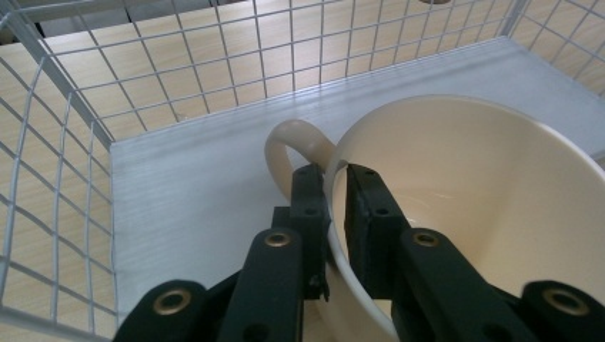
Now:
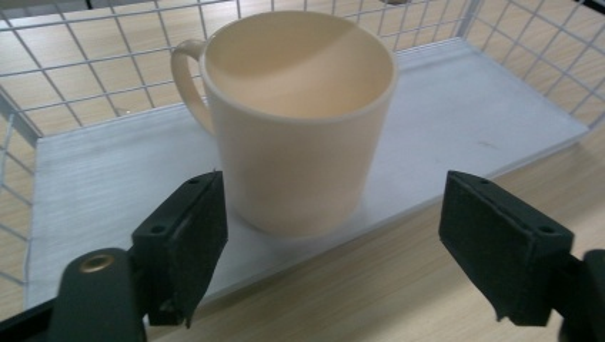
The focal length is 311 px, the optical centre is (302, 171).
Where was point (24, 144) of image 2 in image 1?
[101, 147]
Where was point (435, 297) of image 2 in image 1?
hidden
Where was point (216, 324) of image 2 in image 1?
hidden
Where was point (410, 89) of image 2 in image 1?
[454, 91]
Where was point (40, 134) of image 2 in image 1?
[112, 139]
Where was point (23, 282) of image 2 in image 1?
[111, 271]
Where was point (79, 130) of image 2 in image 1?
[145, 134]
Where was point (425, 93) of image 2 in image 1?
[471, 95]
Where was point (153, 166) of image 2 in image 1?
[214, 167]
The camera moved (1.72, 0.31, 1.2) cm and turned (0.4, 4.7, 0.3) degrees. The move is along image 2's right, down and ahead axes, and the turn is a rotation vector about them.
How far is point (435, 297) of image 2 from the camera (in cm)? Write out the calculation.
Match in image 1: hidden, so can't triangulate
Depth by eye ~ 17.7 cm
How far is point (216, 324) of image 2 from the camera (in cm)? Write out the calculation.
Match in image 1: hidden, so can't triangulate
Depth by eye ~ 16.1 cm
